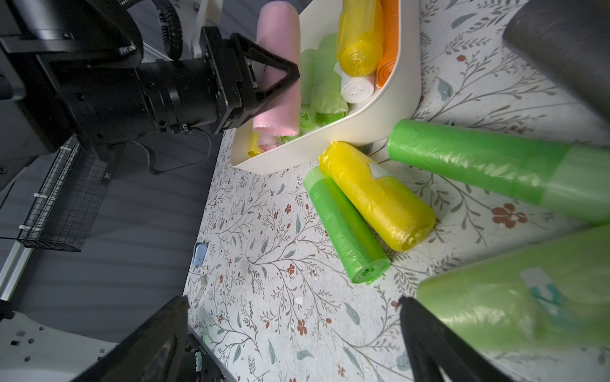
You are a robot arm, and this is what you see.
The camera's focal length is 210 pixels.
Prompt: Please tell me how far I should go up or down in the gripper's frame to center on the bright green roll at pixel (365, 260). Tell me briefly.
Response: Move the gripper 0.063 m down.

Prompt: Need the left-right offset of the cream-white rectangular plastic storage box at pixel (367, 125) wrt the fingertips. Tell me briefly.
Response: About 0.077 m to the right.

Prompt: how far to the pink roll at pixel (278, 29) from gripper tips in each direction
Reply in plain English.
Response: About 0.021 m to the left, 0.128 m up and 0.223 m forward.

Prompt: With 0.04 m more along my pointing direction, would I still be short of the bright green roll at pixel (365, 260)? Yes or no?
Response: Yes.

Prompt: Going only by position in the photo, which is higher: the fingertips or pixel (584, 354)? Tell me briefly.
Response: In the photo, the fingertips appear higher than pixel (584, 354).

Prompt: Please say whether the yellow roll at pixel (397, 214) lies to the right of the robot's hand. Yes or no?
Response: Yes.

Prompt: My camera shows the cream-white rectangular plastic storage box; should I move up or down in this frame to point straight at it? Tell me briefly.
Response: Up, in the image.

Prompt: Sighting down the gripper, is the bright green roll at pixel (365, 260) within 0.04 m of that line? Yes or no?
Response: No.

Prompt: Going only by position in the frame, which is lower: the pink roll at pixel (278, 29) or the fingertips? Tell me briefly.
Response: In the frame, the fingertips appear lower than the pink roll at pixel (278, 29).

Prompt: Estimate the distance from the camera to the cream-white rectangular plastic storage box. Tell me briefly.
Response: Maybe 0.235 m.

